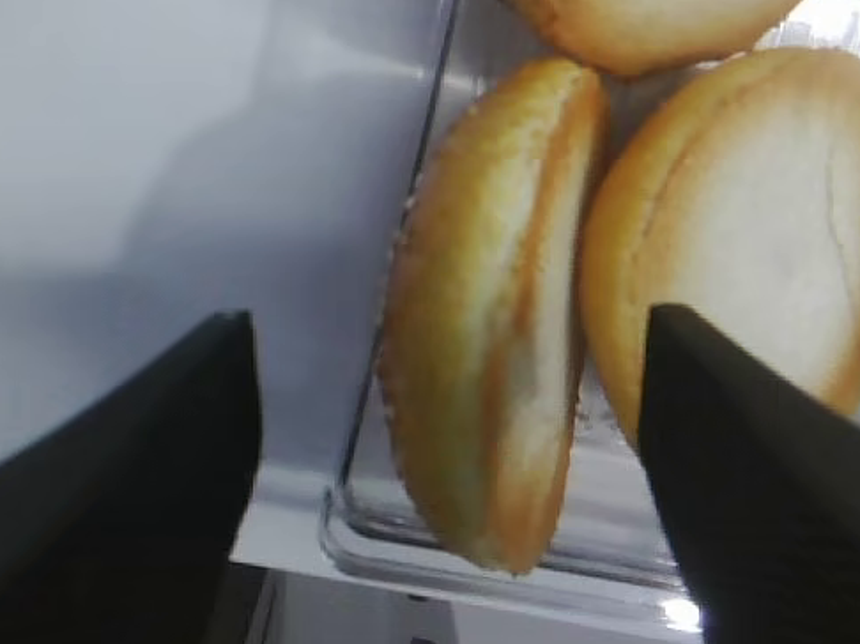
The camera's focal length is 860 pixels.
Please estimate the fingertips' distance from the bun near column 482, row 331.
12 mm.
